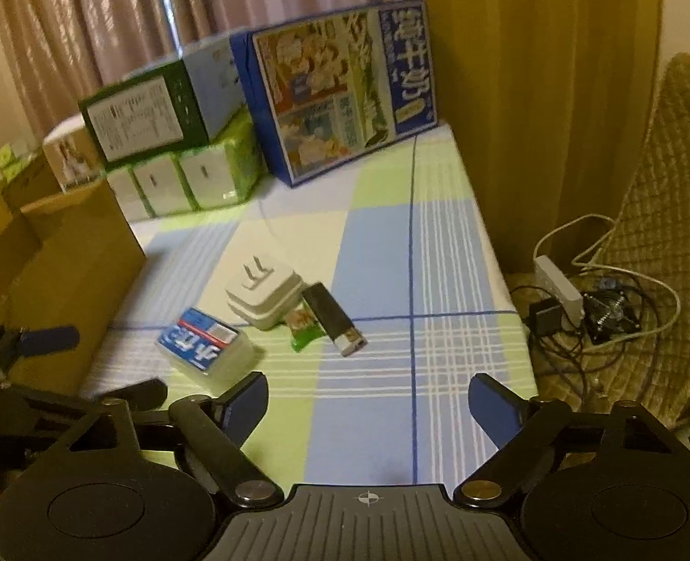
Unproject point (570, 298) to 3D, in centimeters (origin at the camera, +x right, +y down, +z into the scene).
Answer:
(39.3, 3.0, 59.5)

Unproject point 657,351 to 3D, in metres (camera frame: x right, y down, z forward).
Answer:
(0.568, 0.130, 0.526)

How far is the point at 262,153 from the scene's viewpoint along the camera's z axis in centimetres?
56.4

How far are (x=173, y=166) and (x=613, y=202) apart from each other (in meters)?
0.894

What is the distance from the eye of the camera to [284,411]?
0.286 metres

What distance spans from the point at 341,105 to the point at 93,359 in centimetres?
45.2

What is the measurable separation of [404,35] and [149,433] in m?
0.580

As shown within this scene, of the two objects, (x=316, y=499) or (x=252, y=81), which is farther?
(x=252, y=81)

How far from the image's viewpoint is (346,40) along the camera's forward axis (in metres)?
0.448

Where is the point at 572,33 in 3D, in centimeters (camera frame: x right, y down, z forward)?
(39.8, -44.7, 49.7)

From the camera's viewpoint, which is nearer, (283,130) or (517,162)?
(283,130)

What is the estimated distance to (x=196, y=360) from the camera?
0.980 feet

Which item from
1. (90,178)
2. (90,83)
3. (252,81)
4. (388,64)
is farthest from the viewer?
(90,83)

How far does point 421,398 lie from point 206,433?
0.726ft

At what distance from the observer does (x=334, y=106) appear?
0.495 m

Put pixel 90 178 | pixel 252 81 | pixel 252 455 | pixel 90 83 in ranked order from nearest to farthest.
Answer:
1. pixel 252 455
2. pixel 252 81
3. pixel 90 178
4. pixel 90 83

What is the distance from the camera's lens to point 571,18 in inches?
18.78

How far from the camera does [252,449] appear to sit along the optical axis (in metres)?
0.265

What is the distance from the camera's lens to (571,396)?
1.798ft

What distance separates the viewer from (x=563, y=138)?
0.643 meters

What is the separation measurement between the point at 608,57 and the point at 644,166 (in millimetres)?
222

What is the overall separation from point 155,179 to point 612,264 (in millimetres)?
873

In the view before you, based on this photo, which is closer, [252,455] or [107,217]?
[252,455]
